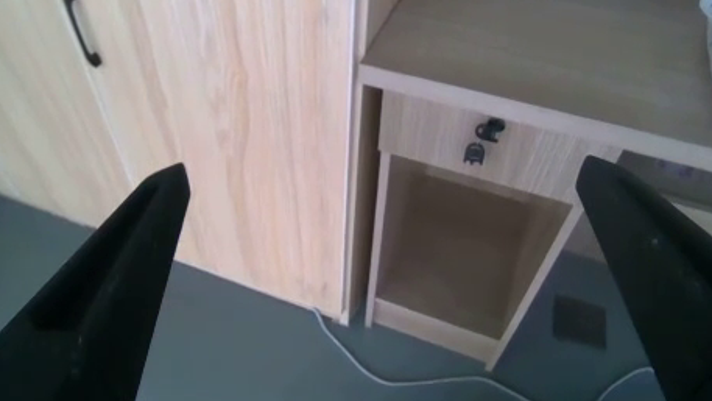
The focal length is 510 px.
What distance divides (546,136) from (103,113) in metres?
0.626

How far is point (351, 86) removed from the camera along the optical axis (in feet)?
1.919

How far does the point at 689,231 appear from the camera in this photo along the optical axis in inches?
4.01

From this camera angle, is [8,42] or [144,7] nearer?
[144,7]

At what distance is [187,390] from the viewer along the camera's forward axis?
93.1cm

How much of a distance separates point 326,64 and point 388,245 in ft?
1.339

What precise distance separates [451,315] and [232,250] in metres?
0.411

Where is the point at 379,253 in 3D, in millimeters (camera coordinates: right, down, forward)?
(36, 87, 835)

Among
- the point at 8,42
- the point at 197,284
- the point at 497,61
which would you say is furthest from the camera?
the point at 197,284

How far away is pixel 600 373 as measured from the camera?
0.982 metres

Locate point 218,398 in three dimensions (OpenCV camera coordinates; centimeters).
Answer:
(-25.3, 36.3, 92.4)

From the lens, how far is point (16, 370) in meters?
0.072

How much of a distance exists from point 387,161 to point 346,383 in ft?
1.576

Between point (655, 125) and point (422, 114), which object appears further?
point (422, 114)

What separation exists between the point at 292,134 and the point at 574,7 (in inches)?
15.53

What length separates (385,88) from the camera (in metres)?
0.569

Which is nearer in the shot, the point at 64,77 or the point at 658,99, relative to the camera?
the point at 658,99

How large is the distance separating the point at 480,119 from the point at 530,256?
358mm

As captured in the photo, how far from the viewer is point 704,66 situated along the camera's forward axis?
1.935 ft

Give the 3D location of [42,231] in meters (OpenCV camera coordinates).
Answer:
(-0.688, 0.069, 1.085)

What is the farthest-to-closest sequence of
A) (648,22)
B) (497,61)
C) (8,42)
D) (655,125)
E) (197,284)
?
(197,284) → (8,42) → (648,22) → (497,61) → (655,125)

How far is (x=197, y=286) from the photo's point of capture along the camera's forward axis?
1.055 metres

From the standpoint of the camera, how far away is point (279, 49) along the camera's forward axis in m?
0.578
